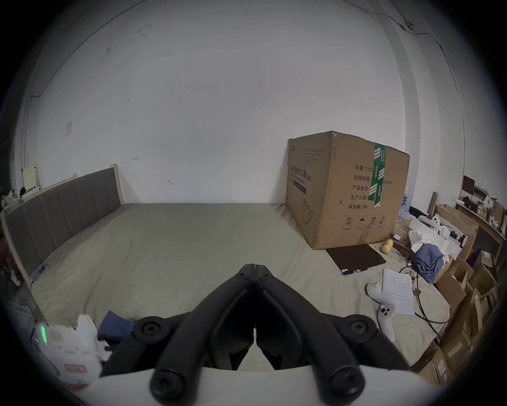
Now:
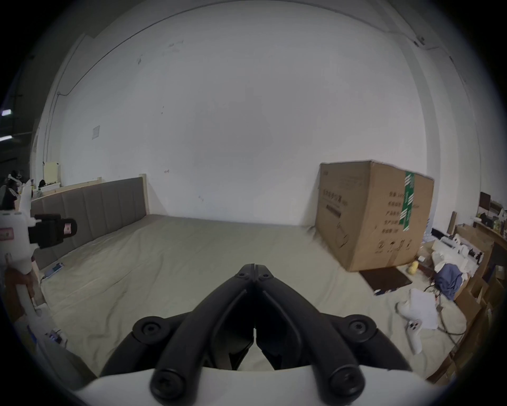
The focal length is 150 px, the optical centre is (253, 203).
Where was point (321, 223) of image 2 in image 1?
[290, 200]
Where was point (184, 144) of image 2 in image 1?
[151, 130]
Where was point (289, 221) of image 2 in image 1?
[259, 199]
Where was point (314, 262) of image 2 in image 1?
[279, 239]
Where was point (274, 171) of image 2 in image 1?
[240, 149]
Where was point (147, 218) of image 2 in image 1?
[121, 208]
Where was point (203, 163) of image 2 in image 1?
[170, 147]
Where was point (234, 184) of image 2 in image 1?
[201, 165]
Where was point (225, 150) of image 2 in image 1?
[191, 131]
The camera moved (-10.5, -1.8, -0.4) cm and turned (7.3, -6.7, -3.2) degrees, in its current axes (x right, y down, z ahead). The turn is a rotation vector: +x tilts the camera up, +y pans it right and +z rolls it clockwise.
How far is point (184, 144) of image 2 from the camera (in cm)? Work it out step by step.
Match in image 1: (151, 130)
Lens distortion: too large to triangulate
Depth ~ 108.1 cm
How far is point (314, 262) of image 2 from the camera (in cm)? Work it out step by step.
Match in image 1: (279, 239)
Lens distortion: too large to triangulate
Depth ~ 64.3 cm
